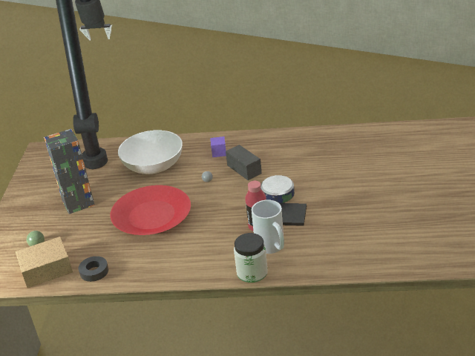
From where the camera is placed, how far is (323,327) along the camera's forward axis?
2.722m

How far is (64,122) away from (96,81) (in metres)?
0.476

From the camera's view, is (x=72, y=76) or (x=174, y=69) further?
(x=174, y=69)

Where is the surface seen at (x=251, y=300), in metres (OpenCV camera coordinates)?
(0.053, 0.472, 2.871)

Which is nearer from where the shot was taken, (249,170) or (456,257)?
(456,257)

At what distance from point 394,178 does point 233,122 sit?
2116mm

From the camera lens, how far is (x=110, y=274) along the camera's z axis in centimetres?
172.3

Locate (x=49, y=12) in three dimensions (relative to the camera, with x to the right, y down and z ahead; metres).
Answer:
(-1.393, -1.222, 5.499)

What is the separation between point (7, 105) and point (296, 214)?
299.4 cm

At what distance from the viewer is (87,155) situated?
2.084 m

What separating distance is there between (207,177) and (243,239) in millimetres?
375

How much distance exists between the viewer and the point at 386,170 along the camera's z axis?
6.423 ft

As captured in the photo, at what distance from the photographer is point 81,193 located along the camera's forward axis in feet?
6.275

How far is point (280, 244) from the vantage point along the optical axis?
5.500 feet

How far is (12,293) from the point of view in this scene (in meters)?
1.700

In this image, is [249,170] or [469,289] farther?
[469,289]

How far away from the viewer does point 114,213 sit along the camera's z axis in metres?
1.882
